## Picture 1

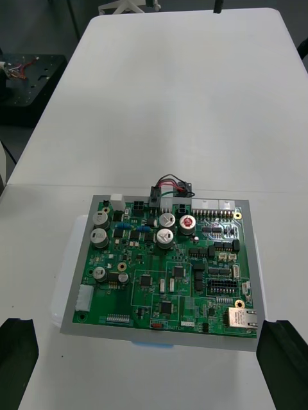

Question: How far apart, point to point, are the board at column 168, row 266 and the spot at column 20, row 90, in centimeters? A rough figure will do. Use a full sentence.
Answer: A straight line from the board at column 168, row 266 to the spot at column 20, row 90 would be 205 centimeters long.

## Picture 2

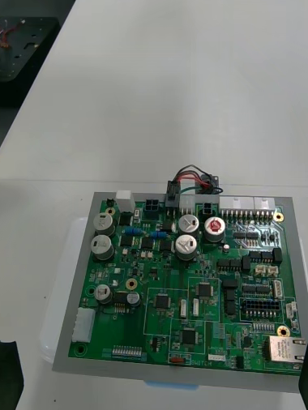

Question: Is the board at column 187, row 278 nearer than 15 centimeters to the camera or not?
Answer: no

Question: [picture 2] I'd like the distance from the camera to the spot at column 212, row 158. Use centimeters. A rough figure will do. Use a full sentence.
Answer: From the lens, the spot at column 212, row 158 is about 52 centimeters away.

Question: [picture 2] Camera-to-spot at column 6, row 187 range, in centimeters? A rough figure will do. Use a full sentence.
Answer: The photo places the spot at column 6, row 187 at a depth of 53 centimeters.

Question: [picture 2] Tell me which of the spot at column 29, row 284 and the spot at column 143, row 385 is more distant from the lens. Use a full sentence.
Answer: Between the spot at column 29, row 284 and the spot at column 143, row 385, the one lying at greater depth is the spot at column 29, row 284.

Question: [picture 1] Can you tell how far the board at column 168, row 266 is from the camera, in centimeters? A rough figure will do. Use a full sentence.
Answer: The distance between the lens and the board at column 168, row 266 is 27 centimeters.

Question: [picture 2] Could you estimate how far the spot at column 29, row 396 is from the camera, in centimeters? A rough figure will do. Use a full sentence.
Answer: In camera coordinates, the spot at column 29, row 396 has a depth of 36 centimeters.

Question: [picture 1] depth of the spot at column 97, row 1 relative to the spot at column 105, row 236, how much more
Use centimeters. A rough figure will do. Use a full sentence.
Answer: The distance from the camera to the spot at column 97, row 1 exceeds that to the spot at column 105, row 236 by 280 centimeters.

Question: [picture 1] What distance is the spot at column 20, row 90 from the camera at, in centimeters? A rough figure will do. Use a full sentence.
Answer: The distance from the camera to the spot at column 20, row 90 is 182 centimeters.

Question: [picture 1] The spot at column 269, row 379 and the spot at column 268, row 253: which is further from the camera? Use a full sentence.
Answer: Of the spot at column 269, row 379 and the spot at column 268, row 253, the one sitting further away is the spot at column 268, row 253.

